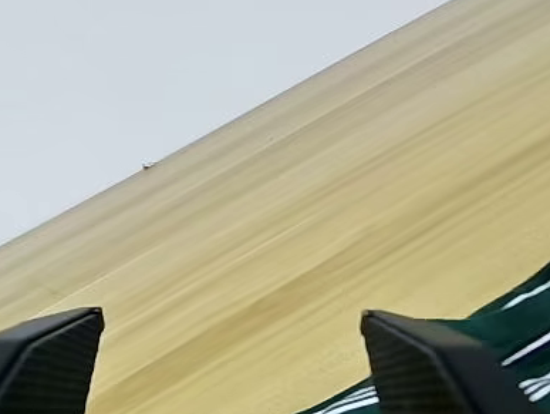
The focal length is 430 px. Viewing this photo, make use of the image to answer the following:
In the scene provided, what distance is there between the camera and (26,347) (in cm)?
6.2

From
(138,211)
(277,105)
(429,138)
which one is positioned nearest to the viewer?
(429,138)

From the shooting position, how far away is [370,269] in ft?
0.950

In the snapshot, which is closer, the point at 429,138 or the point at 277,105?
the point at 429,138

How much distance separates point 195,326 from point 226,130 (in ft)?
1.618

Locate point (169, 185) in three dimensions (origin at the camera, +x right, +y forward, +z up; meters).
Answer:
(-0.149, 0.607, 0.031)

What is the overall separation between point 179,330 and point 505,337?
0.197m

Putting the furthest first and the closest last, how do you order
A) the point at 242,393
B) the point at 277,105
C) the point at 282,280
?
the point at 277,105 > the point at 282,280 > the point at 242,393

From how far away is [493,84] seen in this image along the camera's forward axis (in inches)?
19.08

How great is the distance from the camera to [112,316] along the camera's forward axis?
34.3 centimetres

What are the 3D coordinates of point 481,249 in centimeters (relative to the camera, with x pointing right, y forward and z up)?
(12.1, 27.4, -2.7)

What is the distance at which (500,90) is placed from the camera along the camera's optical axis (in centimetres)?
46.7

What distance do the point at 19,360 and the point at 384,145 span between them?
42.9cm

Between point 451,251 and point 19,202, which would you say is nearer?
point 451,251

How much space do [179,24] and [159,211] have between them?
0.940 ft

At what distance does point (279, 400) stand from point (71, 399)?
6.36 inches

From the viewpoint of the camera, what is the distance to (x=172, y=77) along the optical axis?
2.194 feet

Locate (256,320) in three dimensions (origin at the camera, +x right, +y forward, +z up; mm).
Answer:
(-12, 280, -76)

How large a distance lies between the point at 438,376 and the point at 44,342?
0.064m

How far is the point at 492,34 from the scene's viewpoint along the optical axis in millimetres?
632

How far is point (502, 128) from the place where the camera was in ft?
1.315

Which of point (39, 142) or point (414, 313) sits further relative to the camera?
point (39, 142)

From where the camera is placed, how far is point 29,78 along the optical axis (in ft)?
1.904
